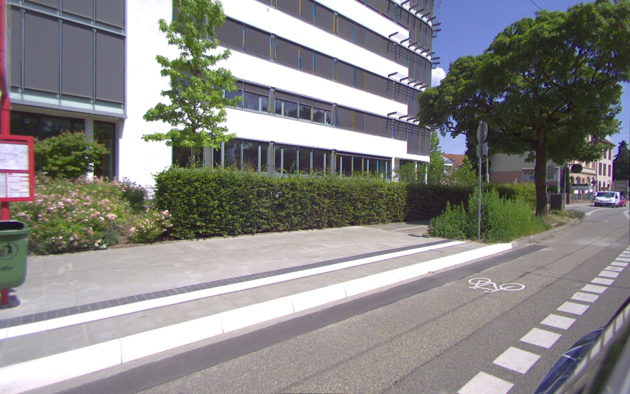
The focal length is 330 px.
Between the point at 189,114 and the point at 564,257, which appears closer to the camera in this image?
the point at 564,257

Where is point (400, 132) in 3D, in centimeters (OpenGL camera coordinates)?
(756, 494, -2752)

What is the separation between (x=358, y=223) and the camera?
12785 mm

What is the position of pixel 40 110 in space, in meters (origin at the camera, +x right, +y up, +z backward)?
(-10.57, 3.12, -12.72)

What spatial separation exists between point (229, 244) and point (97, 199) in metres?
3.97

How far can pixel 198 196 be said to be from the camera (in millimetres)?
8477

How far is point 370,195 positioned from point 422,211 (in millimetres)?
3974

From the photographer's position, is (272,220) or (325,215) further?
(325,215)

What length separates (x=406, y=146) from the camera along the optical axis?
28.2 m

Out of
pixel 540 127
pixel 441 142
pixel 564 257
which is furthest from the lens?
pixel 441 142

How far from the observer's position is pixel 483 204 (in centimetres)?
986

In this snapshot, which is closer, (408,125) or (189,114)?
(189,114)

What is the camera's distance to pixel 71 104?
12803 mm

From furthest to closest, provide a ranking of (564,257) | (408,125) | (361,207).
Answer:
1. (408,125)
2. (361,207)
3. (564,257)

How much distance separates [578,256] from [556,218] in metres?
9.83

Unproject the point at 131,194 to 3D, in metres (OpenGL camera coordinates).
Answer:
(-5.78, -0.05, -10.53)

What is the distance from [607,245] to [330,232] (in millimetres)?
7842

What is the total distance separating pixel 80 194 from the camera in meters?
8.56

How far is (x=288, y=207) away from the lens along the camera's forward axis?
410 inches

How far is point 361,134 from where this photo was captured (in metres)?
24.4

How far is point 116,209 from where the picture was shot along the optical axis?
781cm

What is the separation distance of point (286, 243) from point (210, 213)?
230 centimetres

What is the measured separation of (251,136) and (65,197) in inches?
458
